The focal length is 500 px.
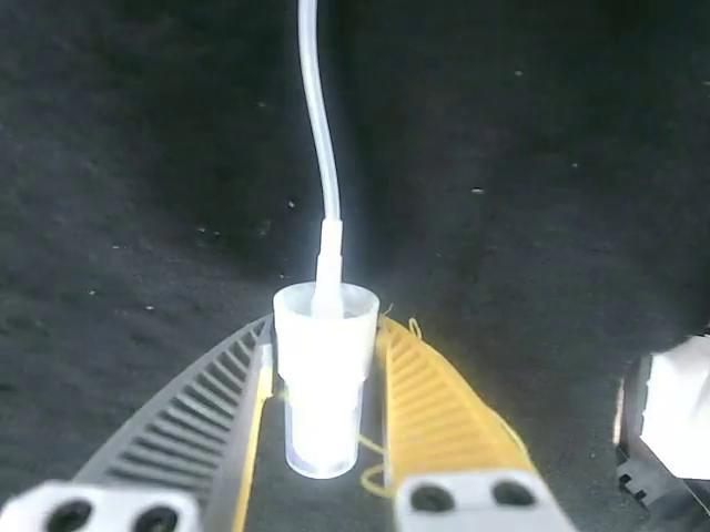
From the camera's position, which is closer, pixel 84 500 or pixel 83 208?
pixel 84 500

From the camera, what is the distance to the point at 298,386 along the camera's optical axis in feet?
0.392

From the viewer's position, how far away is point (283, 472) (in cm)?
18.3

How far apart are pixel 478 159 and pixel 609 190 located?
0.043 metres

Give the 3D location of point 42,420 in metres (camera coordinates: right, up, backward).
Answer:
(-0.097, -0.052, -0.163)

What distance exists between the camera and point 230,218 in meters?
0.140

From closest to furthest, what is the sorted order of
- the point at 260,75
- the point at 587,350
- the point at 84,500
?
the point at 84,500 → the point at 260,75 → the point at 587,350

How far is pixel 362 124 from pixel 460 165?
3.1cm

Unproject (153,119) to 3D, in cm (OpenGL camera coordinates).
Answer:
(-4.8, 3.6, -12.7)

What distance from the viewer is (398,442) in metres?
0.094

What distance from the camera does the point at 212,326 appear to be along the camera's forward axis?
0.154 meters

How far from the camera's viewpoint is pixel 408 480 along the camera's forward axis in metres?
0.082

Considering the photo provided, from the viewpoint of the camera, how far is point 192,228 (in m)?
0.140

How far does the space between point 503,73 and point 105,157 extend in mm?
105

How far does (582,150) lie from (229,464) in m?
0.124

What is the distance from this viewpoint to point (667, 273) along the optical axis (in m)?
0.165

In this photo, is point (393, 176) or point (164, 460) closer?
point (164, 460)

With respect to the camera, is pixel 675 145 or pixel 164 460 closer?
pixel 164 460

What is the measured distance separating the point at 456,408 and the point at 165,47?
0.105 metres

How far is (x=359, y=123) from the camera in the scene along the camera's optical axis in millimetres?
135

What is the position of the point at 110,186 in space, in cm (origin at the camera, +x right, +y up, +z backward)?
(-6.1, 1.9, -13.3)

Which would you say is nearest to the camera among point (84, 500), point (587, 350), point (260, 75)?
point (84, 500)

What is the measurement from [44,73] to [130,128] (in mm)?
22
